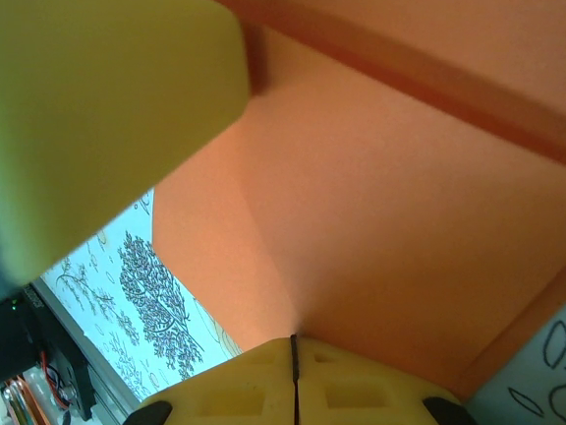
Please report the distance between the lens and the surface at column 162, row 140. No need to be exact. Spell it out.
forty-seven millimetres
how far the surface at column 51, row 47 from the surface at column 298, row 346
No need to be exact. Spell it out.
seventy millimetres
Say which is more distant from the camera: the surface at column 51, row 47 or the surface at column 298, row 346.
the surface at column 298, row 346
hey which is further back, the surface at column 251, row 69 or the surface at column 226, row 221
the surface at column 226, row 221
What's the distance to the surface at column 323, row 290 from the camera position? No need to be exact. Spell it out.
eighty millimetres
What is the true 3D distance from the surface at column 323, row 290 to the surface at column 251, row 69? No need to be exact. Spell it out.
forty-six millimetres
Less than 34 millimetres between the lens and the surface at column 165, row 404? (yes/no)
no
